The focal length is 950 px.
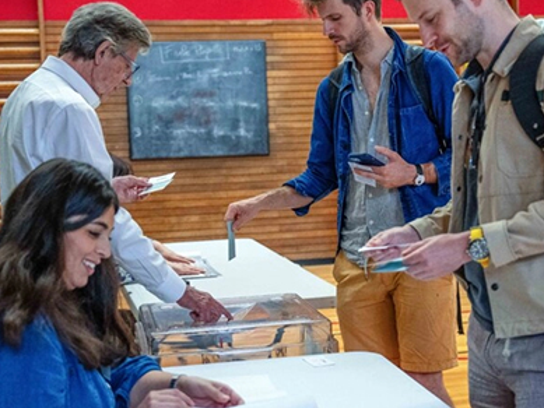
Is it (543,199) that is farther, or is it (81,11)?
(81,11)

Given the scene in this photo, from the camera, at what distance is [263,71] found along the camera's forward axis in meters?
8.04

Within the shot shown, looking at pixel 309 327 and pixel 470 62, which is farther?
pixel 309 327

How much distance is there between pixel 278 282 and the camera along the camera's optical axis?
3.40 m

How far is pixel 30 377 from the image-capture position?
152 centimetres

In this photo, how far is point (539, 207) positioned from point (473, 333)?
405mm

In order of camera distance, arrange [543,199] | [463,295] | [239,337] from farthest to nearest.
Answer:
1. [463,295]
2. [239,337]
3. [543,199]

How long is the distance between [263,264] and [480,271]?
208 cm

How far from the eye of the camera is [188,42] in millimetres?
7890

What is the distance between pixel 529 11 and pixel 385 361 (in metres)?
6.82

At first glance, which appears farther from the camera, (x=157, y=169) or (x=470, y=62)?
(x=157, y=169)

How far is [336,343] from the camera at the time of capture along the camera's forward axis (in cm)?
260

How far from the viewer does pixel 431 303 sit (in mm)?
2709

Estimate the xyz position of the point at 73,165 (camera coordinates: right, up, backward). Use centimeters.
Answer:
(-35, 7, -172)

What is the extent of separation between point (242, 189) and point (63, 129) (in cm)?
557

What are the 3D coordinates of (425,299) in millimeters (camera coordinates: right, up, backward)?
(439, -274, -2708)

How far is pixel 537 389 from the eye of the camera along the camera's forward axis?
1.75 m

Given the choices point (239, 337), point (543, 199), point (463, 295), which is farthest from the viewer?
point (463, 295)

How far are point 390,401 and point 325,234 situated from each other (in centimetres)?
643

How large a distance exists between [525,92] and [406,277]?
3.49 feet

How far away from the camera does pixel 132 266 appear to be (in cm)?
253

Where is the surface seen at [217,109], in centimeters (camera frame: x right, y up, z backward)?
(-45, 78, -796)

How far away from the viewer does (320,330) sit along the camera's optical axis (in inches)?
101
